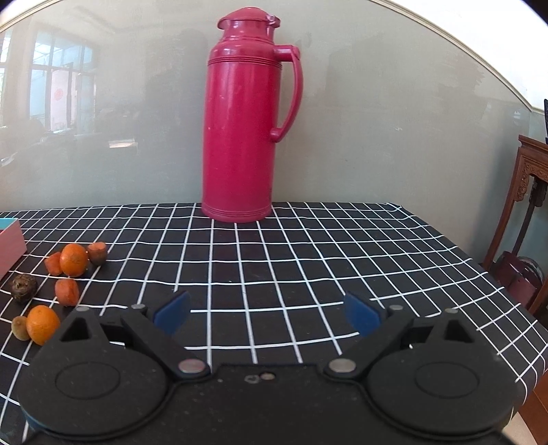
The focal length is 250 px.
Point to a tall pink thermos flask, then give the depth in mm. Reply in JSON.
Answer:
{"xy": [248, 113], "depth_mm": 355}

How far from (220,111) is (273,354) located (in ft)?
1.119

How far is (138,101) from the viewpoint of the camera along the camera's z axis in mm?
402

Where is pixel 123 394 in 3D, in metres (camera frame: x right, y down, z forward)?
(-0.032, 0.035, 0.041)

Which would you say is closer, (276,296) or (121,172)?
(276,296)

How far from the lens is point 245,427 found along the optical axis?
38 millimetres

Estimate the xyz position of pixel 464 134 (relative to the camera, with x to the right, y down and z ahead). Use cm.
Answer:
(58.4, -29.5, 55.1)

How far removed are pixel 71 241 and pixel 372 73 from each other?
66.7 cm

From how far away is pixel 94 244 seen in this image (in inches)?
10.63

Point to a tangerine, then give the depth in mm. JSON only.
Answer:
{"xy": [74, 259], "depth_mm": 231}

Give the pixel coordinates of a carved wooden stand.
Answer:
(529,192)

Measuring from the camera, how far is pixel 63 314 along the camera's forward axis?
19.1cm

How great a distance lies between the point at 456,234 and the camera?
71.0 cm

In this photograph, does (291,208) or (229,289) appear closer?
(229,289)

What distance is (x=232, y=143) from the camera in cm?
37.5

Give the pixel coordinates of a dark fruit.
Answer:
(24, 288)

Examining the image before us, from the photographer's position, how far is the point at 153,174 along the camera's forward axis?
0.473m

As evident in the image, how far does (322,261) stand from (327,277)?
3.7 centimetres

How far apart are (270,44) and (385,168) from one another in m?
0.391

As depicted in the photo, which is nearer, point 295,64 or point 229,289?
point 229,289

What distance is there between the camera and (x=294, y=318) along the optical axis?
239 millimetres
